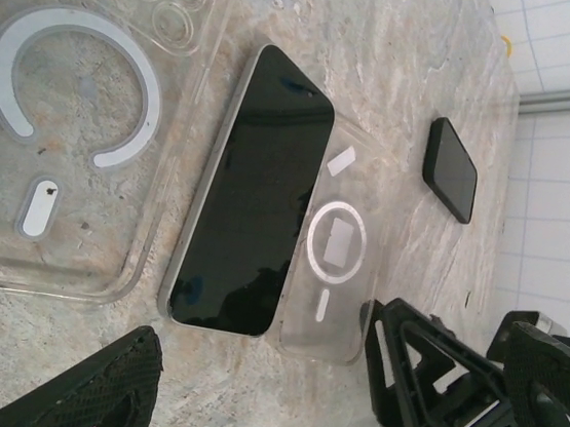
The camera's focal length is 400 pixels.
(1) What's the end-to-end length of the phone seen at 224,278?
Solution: close to 0.145 m
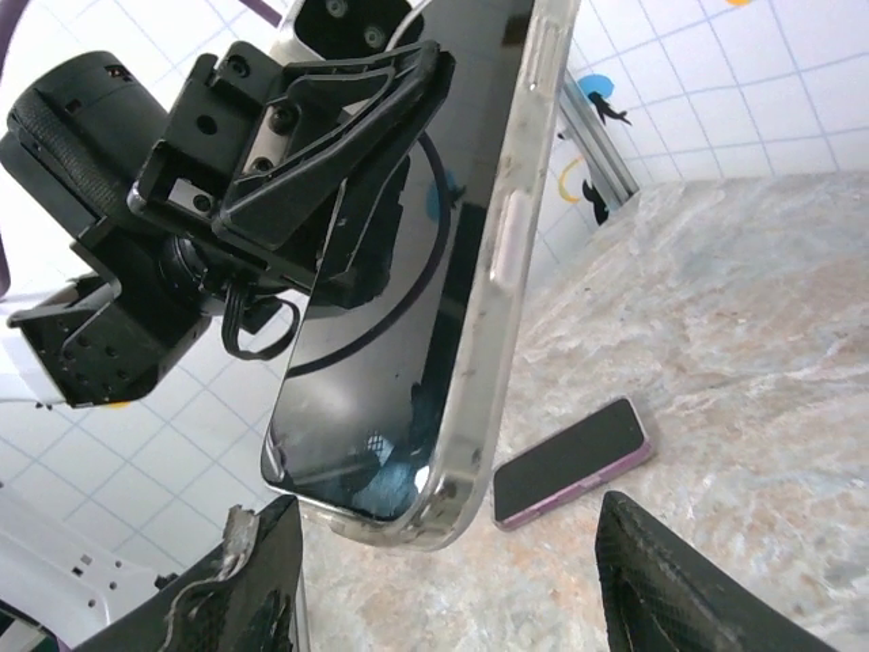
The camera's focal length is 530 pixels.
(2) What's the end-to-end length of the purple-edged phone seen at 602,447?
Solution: close to 0.143 m
